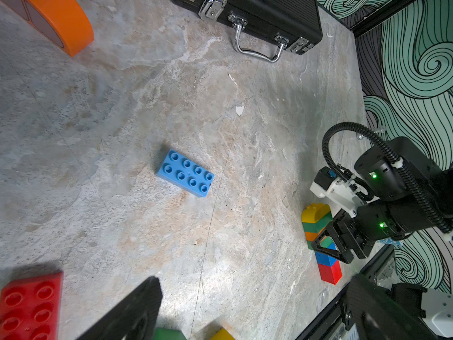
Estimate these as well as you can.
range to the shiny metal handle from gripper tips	34.5 cm
